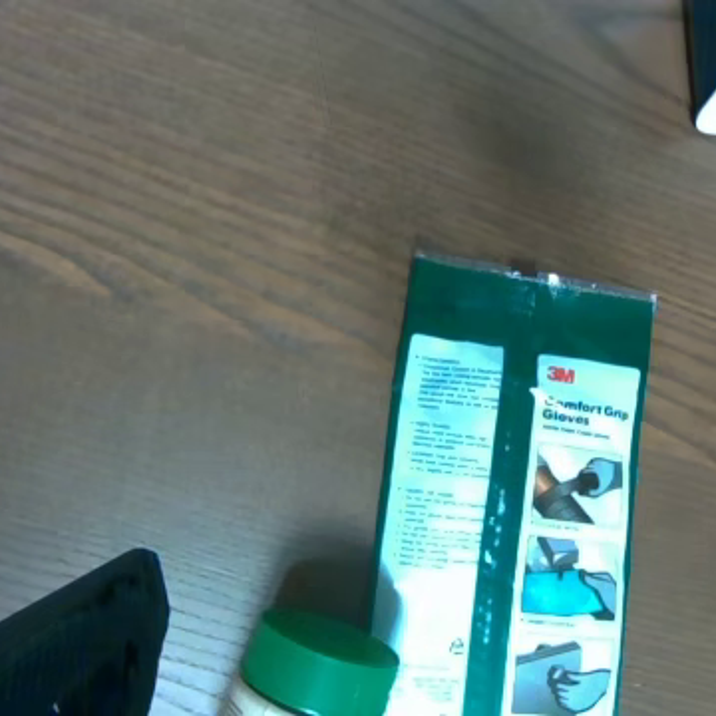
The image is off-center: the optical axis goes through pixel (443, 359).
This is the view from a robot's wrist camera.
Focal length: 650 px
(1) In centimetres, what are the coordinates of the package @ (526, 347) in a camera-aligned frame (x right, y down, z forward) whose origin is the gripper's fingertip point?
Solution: (4.5, -4.0, 25.7)
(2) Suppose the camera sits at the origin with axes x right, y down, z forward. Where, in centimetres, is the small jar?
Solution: (-5.0, 12.2, 25.4)
